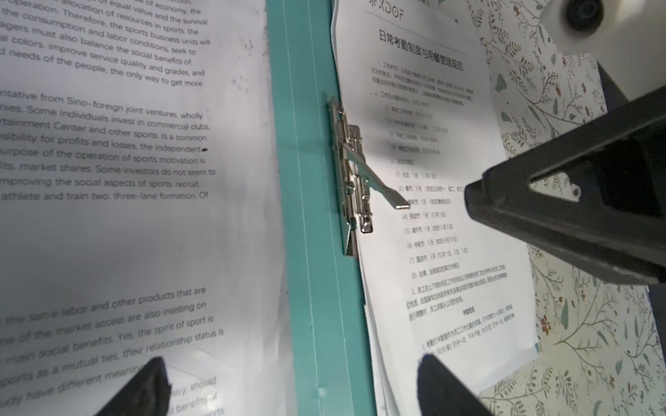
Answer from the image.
Query: How much further from the lens than the spot at pixel (640, 1) is the spot at pixel (477, 105) (cm)?
Result: 18.1
Query: Which is the more faraway one, the spot at pixel (514, 42) or the spot at pixel (124, 342)?
Result: spot at pixel (514, 42)
Query: Need the farther of the spot at pixel (520, 13) and the spot at pixel (123, 266) from the camera.
Result: spot at pixel (520, 13)
Query: Please tell me the depth of the spot at pixel (479, 339) as seen from the camera. Give it in cm.
Result: 27.1
